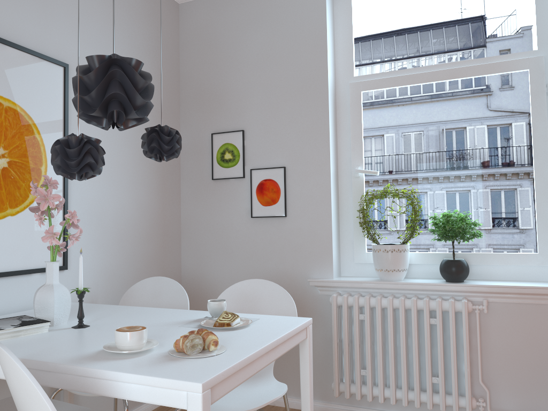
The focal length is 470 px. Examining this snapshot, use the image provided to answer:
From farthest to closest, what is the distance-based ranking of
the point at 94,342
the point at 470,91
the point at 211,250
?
the point at 211,250
the point at 470,91
the point at 94,342

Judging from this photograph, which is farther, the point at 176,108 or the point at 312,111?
the point at 176,108

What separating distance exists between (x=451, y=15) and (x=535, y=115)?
0.78m

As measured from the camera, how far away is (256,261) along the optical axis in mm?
3111

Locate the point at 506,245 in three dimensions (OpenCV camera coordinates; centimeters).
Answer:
(139, 26, 267)

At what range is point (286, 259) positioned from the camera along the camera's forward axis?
3027 millimetres

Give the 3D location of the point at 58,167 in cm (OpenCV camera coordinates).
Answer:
(-67, -11, 158)

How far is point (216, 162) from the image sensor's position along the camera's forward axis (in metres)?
3.26

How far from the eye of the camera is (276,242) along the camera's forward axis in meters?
3.06

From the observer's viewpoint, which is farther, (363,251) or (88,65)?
(363,251)

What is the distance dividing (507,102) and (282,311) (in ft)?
5.75

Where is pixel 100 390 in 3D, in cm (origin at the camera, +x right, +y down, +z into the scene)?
(-41, 49, 123)

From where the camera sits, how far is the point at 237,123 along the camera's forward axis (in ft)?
10.5

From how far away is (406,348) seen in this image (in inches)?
104

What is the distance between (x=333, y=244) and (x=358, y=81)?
3.46 feet

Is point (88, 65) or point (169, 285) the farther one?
point (169, 285)

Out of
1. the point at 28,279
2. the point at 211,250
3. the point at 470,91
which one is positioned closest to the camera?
the point at 28,279

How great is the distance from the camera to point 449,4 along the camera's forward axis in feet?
9.45

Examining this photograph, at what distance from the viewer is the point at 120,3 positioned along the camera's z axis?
2857mm

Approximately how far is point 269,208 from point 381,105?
0.97 meters

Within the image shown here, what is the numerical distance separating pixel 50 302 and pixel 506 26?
2.79 meters

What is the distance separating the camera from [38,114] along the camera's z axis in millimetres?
2268

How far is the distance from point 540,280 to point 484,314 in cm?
38
